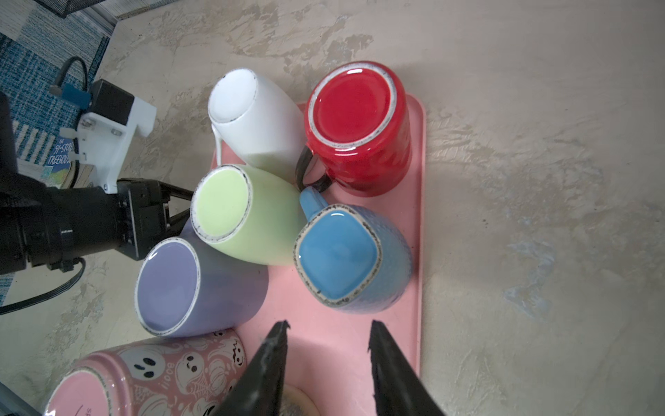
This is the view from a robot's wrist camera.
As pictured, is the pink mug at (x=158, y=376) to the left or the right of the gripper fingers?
left
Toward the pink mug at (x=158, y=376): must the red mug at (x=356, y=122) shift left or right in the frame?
left
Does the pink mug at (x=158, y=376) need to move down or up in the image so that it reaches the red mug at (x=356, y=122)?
up
